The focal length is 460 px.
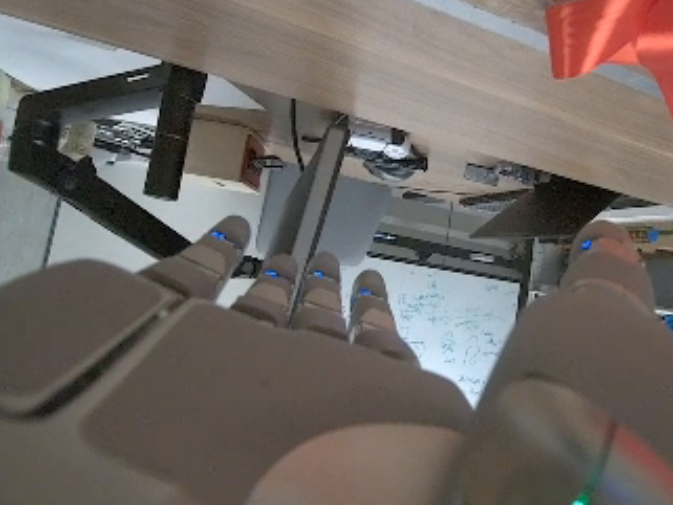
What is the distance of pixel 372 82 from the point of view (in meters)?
0.43

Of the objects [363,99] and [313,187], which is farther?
[313,187]

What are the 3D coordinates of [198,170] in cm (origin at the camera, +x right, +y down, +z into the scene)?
(-27.9, -16.3, 103.6)

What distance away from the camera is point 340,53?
15.26 inches

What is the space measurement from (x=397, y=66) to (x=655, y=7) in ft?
0.68

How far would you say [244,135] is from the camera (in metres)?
1.01

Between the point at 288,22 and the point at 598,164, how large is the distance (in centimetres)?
40.1

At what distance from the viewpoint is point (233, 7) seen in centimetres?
35.6

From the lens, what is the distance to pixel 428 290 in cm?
211.9

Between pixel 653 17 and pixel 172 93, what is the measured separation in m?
0.49

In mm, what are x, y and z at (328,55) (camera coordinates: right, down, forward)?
(-5, -157, 397)

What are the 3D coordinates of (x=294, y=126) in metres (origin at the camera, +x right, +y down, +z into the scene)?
(-0.056, -0.171, 0.687)

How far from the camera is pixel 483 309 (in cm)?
214.5

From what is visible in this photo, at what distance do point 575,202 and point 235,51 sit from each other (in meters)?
0.61

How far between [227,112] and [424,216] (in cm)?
136.4

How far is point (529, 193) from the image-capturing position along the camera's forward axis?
944 millimetres

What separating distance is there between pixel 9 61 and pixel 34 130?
11.97 inches

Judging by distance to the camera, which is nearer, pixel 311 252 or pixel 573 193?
pixel 311 252

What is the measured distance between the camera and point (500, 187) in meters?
1.08

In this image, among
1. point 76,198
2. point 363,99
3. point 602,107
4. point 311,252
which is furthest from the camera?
point 76,198

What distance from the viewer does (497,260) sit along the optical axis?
219.1cm

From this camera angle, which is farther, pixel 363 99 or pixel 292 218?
pixel 292 218

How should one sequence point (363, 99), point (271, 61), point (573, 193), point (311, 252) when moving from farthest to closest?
1. point (573, 193)
2. point (311, 252)
3. point (363, 99)
4. point (271, 61)
